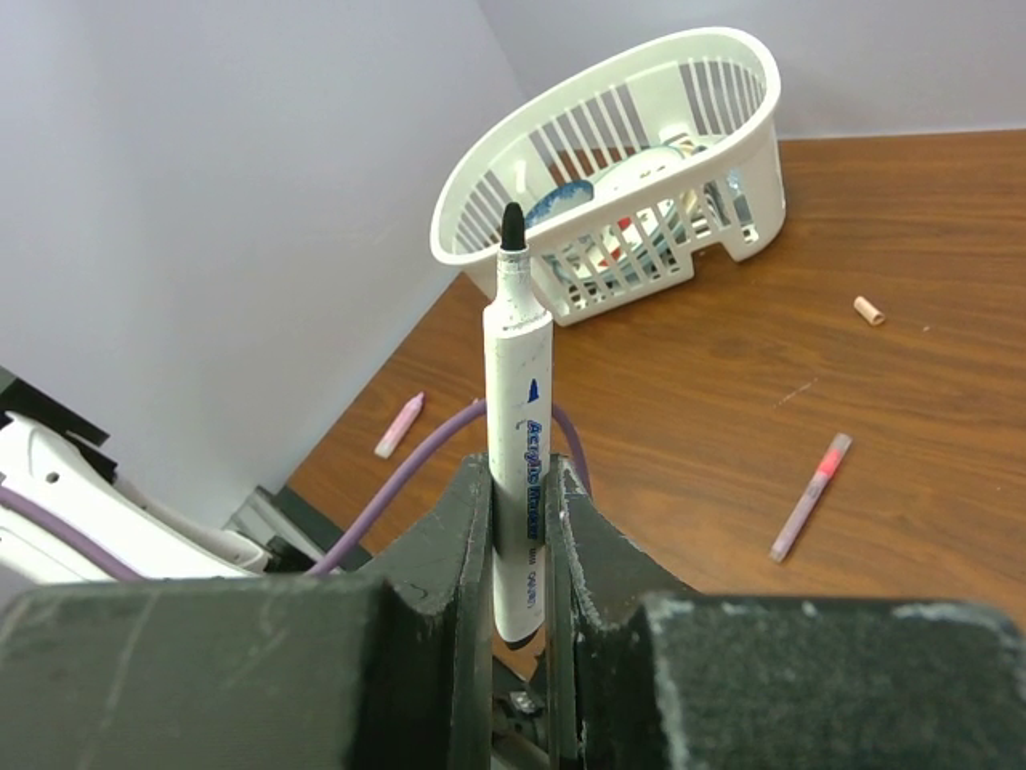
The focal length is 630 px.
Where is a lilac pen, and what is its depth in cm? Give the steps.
Position in the image: (414, 405)
Endpoints: (379, 456), (423, 393)
Apparent size = √((423 - 379)² + (456 - 393)²) = 77 px
Real size ≈ 9.9 cm
Distance = focal length × real size / apparent size = 630 × 9.9 / 77 = 81.0 cm
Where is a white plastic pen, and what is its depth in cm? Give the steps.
Position in the image: (518, 324)
Endpoints: (488, 425), (550, 425)
Apparent size = 550 - 488 = 62 px
Real size ≈ 1.2 cm
Distance = focal length × real size / apparent size = 630 × 1.2 / 62 = 12.2 cm
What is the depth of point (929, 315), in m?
0.547
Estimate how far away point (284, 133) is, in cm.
79.4
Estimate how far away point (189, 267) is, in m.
0.756
